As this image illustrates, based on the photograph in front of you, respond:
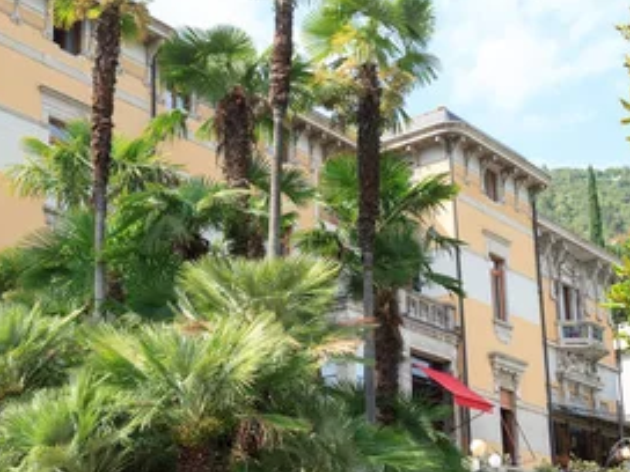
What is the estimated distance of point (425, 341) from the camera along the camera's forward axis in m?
32.6

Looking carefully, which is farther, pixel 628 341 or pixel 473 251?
pixel 473 251

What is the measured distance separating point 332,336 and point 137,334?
7.01ft

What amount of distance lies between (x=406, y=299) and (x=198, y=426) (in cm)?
2155

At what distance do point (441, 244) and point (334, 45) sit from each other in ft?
14.6

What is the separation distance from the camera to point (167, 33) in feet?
92.5

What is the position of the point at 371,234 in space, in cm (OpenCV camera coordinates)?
(93, -1, 1881)

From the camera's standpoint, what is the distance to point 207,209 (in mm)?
16132

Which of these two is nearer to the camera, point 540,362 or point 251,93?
point 251,93

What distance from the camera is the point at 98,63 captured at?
17.0 m

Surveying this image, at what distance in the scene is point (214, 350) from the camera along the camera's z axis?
1107 cm

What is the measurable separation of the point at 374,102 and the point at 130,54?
10509 mm

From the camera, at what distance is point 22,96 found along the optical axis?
24.7 metres

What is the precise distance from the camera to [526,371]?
37404 millimetres

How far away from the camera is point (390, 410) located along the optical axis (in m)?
18.5

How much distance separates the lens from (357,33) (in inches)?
742

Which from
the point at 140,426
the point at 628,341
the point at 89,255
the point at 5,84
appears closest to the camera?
the point at 628,341

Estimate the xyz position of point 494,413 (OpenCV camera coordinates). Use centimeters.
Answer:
(552, 545, 3499)

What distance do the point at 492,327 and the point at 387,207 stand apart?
54.4 ft

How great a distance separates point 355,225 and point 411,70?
9.70ft

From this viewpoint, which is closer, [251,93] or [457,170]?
[251,93]

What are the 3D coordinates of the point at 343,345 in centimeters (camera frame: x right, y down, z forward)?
(31, 118, 1219)

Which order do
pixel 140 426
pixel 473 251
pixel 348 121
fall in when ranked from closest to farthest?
pixel 140 426
pixel 348 121
pixel 473 251
